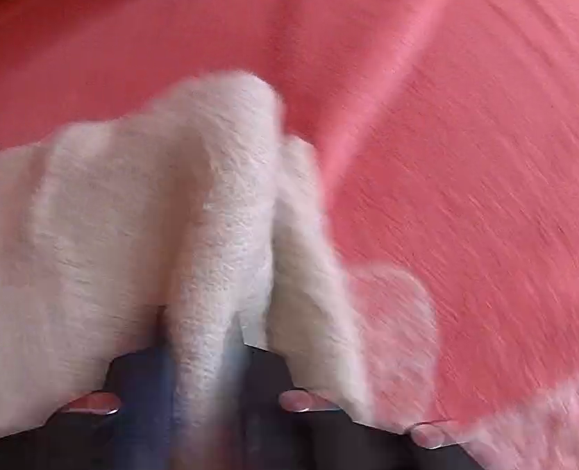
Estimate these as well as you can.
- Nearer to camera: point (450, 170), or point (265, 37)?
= point (450, 170)
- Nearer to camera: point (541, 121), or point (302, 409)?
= point (302, 409)
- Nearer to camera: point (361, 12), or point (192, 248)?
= point (192, 248)
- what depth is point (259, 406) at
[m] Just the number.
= 0.082
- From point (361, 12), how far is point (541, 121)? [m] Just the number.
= 0.105
